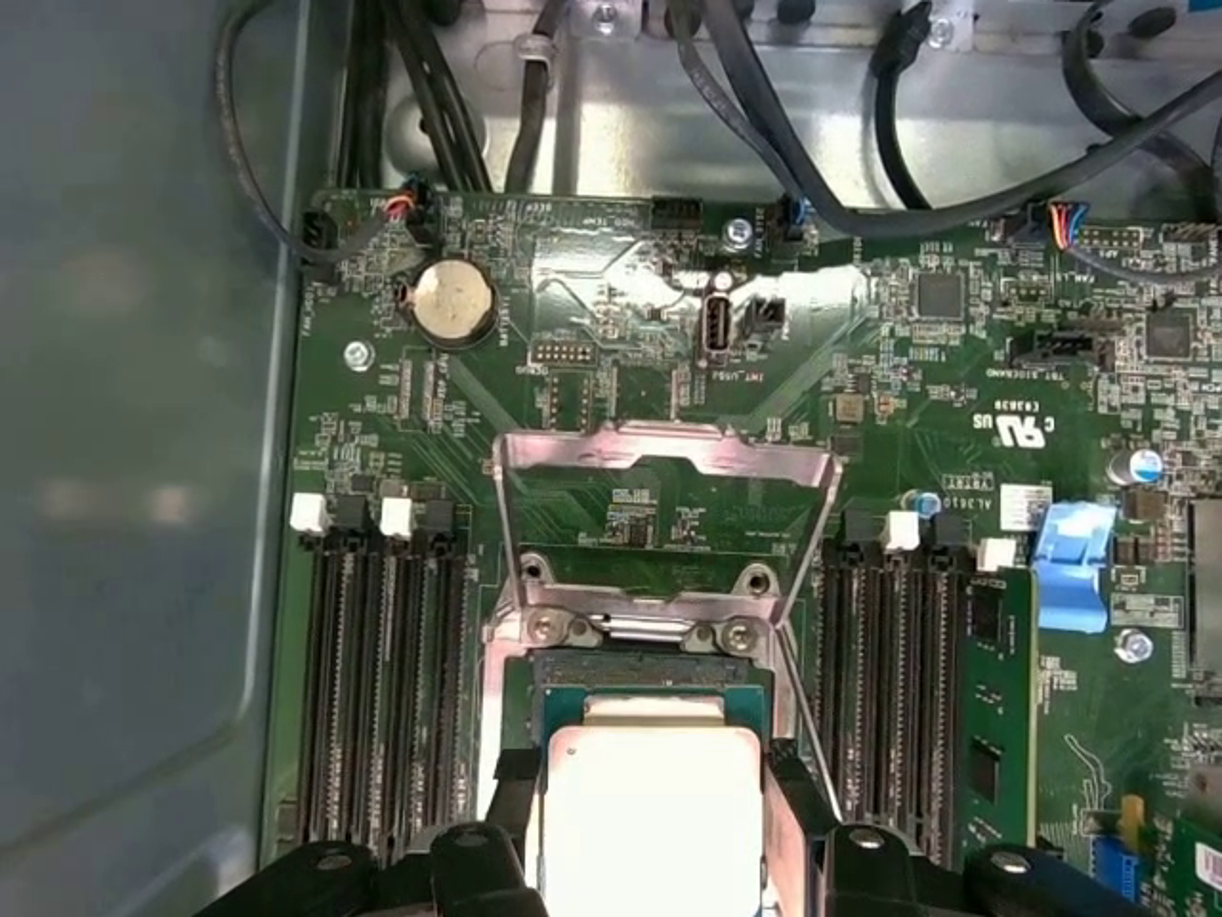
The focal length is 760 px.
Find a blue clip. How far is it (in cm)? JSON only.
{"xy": [1075, 533], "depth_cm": 18.0}
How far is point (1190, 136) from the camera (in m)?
0.19
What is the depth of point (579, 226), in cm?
19.3
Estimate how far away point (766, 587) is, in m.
0.18
